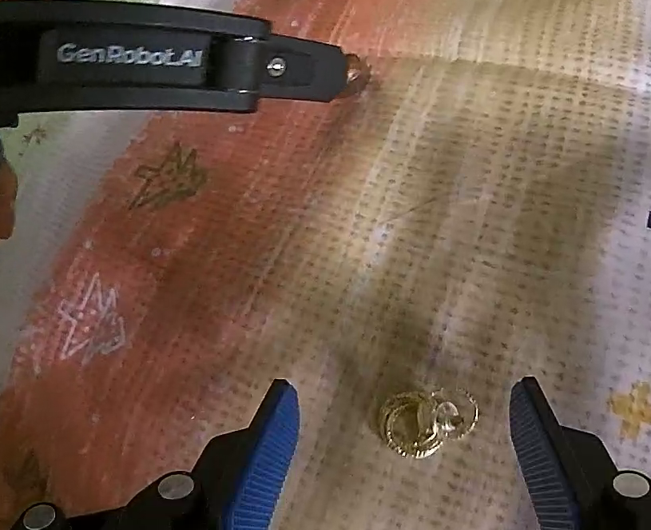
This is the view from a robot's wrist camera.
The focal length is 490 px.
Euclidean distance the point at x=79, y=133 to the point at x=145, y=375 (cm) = 15.5
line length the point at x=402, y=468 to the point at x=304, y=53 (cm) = 11.9
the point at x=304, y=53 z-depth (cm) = 13.1
